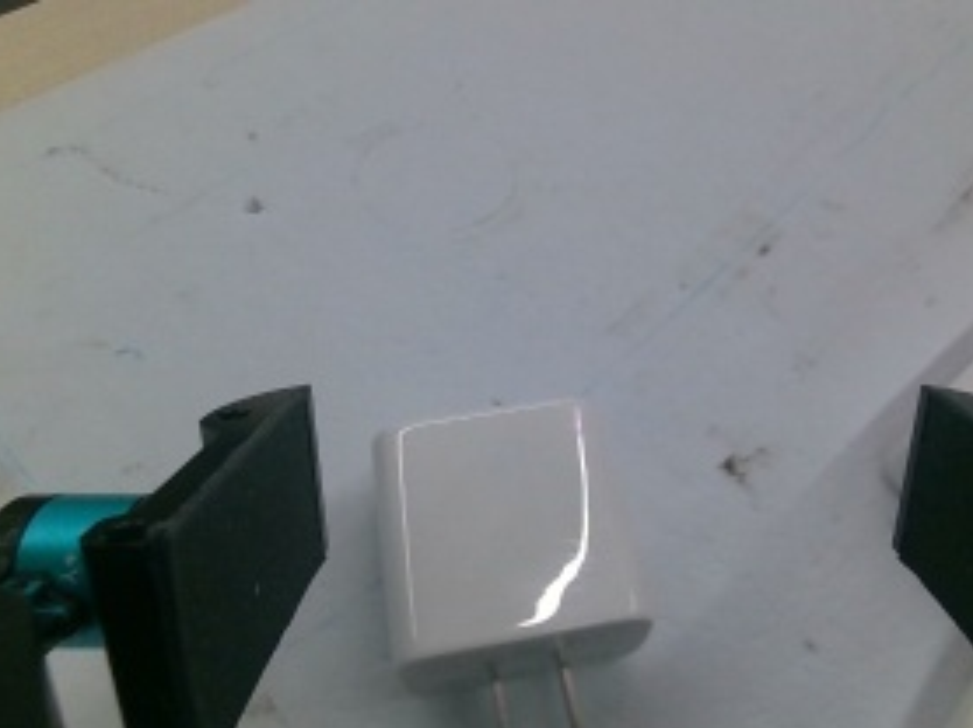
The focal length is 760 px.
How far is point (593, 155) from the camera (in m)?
0.242
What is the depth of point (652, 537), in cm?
17.2
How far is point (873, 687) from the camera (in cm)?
15.6
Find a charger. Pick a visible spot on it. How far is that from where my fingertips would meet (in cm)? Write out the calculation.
Where the fingertips would meet: at (607, 470), depth ≈ 11.4 cm
Charger: at (509, 554), depth ≈ 13.4 cm
Forward = object depth - fingertip depth = 13.4 - 11.4 = 2.0 cm
Right of the fingertips ≈ -1.6 cm
Down from the fingertips ≈ 1.6 cm
Distance = √(forward² + right² + down²) = √(2.0² + (-1.6)² + 1.6²) = 3.0 cm
